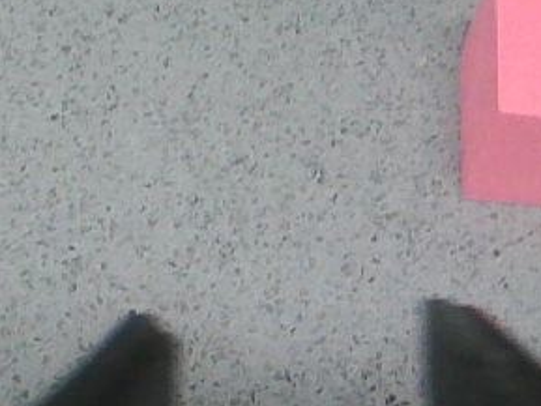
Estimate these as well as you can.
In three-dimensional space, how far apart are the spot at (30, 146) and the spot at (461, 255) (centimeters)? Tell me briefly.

15.4cm or so.

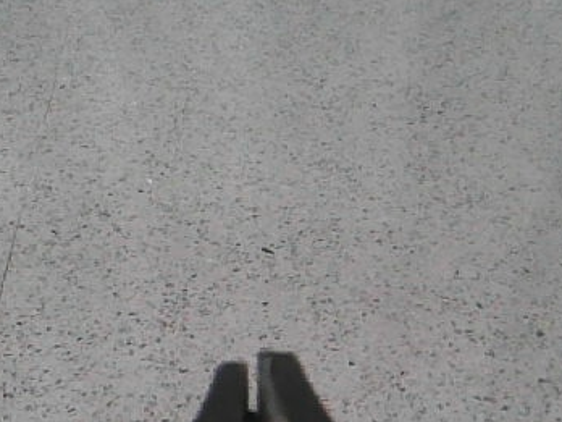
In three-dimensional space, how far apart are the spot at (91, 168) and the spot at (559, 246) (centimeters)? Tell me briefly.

24.2cm or so.

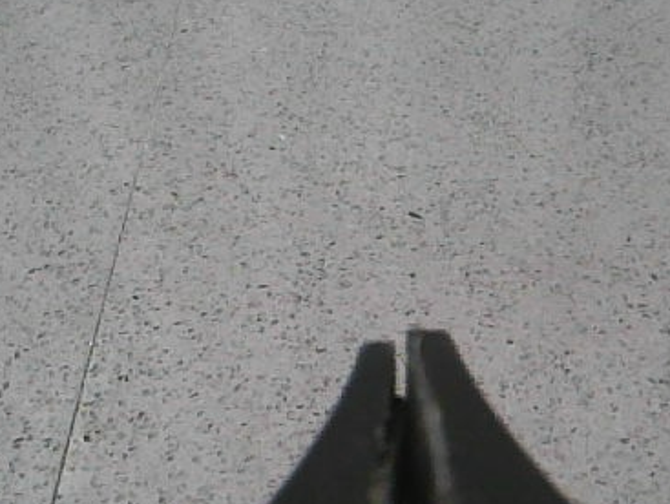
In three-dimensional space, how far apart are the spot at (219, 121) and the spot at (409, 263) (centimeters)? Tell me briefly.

12.9cm or so.

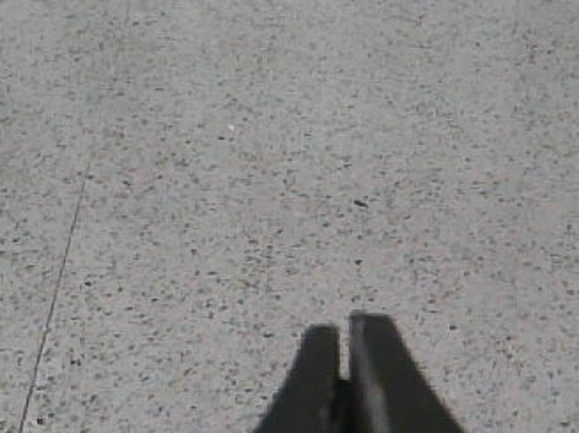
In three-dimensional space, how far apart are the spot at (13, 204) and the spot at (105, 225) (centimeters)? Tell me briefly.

4.5cm or so.

